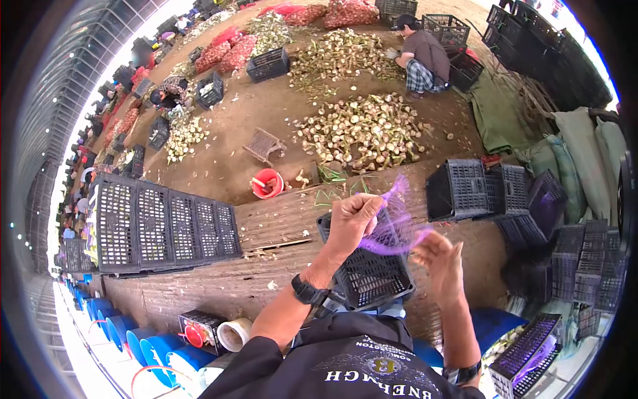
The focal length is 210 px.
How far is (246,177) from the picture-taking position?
5.705ft

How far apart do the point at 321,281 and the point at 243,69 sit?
2836 millimetres

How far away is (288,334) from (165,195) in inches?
40.39

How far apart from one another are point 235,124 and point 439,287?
216.6cm

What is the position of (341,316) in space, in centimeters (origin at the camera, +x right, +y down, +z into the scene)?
(5.0, 29.9, 48.9)

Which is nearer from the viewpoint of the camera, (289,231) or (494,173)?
(494,173)

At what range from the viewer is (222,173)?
5.951ft

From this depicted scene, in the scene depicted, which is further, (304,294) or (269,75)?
(269,75)

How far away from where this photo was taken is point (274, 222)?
4.857 feet

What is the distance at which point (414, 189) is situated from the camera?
4.290ft

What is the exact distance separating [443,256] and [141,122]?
15.188 ft

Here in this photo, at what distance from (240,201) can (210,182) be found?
415 millimetres

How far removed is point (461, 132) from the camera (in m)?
1.45

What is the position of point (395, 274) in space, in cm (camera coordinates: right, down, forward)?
(36.0, 34.7, 93.3)

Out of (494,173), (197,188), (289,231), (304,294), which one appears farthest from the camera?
(197,188)

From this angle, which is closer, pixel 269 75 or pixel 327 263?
pixel 327 263

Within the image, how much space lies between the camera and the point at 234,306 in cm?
143.6

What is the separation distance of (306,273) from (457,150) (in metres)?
1.65

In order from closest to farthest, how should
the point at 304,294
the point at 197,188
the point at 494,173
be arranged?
the point at 304,294
the point at 494,173
the point at 197,188

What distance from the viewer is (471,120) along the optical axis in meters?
1.46

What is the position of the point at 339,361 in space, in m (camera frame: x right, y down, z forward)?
(0.023, 0.231, 0.236)

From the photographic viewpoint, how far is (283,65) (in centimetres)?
182.7

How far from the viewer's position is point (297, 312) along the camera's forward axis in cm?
33.8
